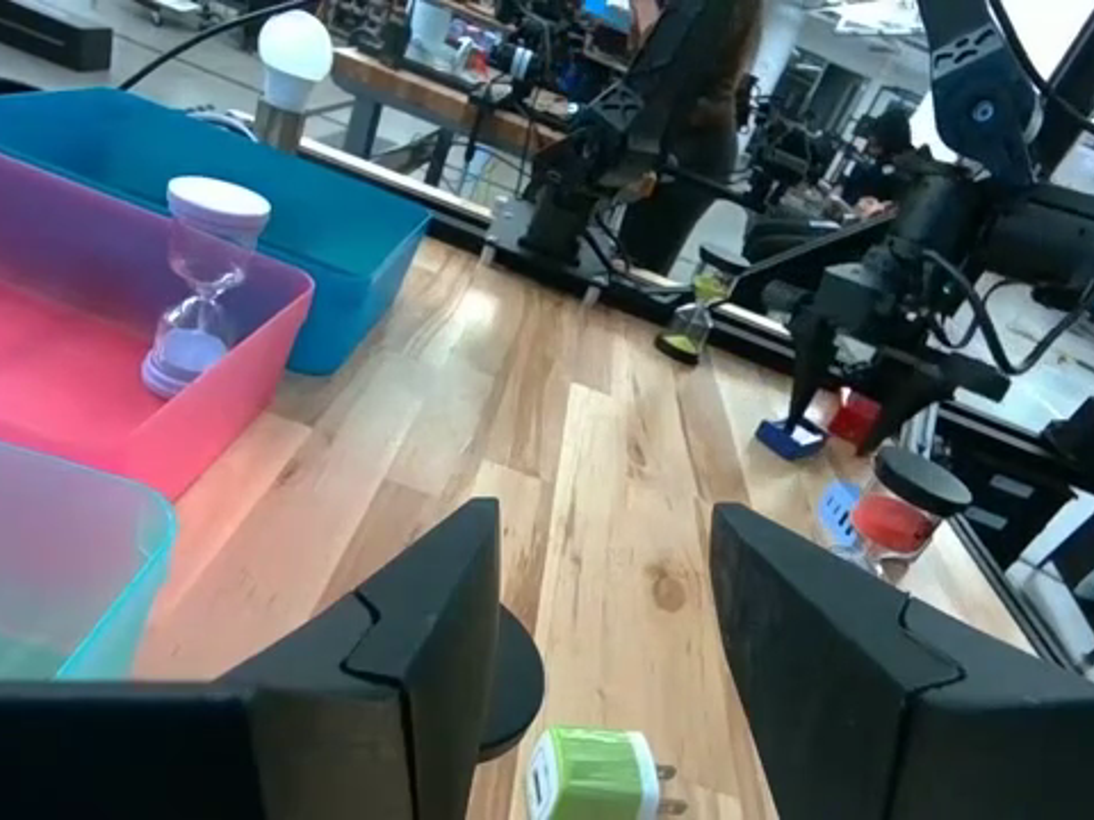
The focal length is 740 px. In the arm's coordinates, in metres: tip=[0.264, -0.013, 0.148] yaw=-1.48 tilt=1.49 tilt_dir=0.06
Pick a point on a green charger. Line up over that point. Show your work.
Green charger: at (586, 773)
Going straight down, the gripper lands: below the image
Error right in the image ~ 0.057 m
Error up in the image ~ 0.076 m
Image right, in the arm's axes = (cos(yaw), sin(yaw)) = (cos(-1.48), sin(-1.48)) = (0.091, -0.996)
Image up, in the arm's axes = (-sin(yaw), cos(yaw)) = (0.996, 0.091)
Move = error right * image right + error up * image up = 0.057 * (0.091, -0.996) + 0.076 * (0.996, 0.091) = (0.081, -0.050) m
Goal = tip + move = (0.264, -0.013) + (0.081, -0.050) = (0.345, -0.063) m
Distance to move = sqrt(0.081**2 + (-0.050)**2) = 0.095 m
Lined up before moving (within 0.02 m)? 0.095 >= 0.02, so no
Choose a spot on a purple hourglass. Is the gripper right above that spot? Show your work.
Purple hourglass: at (203, 272)
Going straight down, the gripper lands: below the image
Error right in the image ~ -0.150 m
Error up in the image ~ 0.253 m
Image right, in the arm's axes = (cos(yaw), sin(yaw)) = (cos(-1.48), sin(-1.48)) = (0.091, -0.996)
Image up, in the arm's axes = (-sin(yaw), cos(yaw)) = (0.996, 0.091)
Move = error right * image right + error up * image up = -0.150 * (0.091, -0.996) + 0.253 * (0.996, 0.091) = (0.238, 0.172) m
Goal = tip + move = (0.264, -0.013) + (0.238, 0.172) = (0.502, 0.159) m
Distance to move = sqrt(0.238**2 + 0.172**2) = 0.294 m
Lined up (within 0.02 m)? 0.294 >= 0.02, so no
